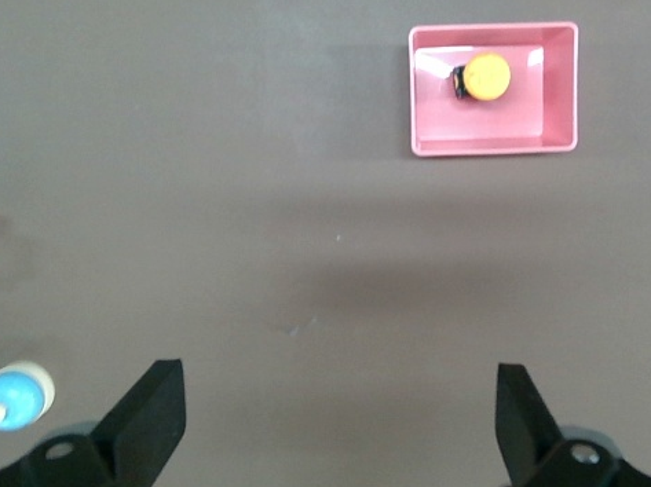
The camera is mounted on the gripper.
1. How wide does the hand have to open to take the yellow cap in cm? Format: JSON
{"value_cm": 3.9}
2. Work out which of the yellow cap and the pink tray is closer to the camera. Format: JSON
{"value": "yellow cap"}
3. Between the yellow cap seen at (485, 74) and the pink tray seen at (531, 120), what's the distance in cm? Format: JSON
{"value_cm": 10.9}
